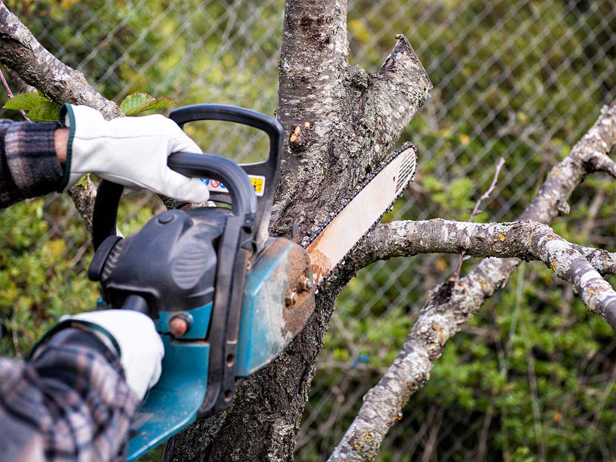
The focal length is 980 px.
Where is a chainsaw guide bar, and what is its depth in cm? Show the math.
Pixel: (360, 213)
Edges: (311, 268), (415, 147)
Size in pixels = sqrt((415 - 311)^2 + (268 - 147)^2) = 160 px
Physical size ≈ 20.3 cm
Distance from the camera = focal length * physical size / size in pixels = 980 * 20.3 / 160 = 124.3 cm
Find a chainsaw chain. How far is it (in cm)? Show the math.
Pixel: (350, 198)
Edges: (317, 290), (413, 146)
Size in pixels = sqrt((413 - 317)^2 + (290 - 146)^2) = 173 px
Physical size ≈ 21.1 cm
Distance from the camera = focal length * physical size / size in pixels = 980 * 21.1 / 173 = 119.5 cm
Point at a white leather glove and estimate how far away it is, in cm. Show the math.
Pixel: (128, 151)
Edges: (61, 121), (207, 189)
Size in pixels = sqrt((207 - 61)^2 + (189 - 121)^2) = 161 px
Physical size ≈ 18.0 cm
Distance from the camera = focal length * physical size / size in pixels = 980 * 18.0 / 161 = 109.6 cm
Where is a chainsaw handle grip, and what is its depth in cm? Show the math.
Pixel: (189, 169)
Edges: (93, 209), (247, 178)
Size in pixels = sqrt((247 - 93)^2 + (209 - 178)^2) = 157 px
Physical size ≈ 17.5 cm
Distance from the camera = focal length * physical size / size in pixels = 980 * 17.5 / 157 = 109.2 cm
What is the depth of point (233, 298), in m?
1.029
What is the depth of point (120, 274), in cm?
102.6
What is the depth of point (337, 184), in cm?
127.0
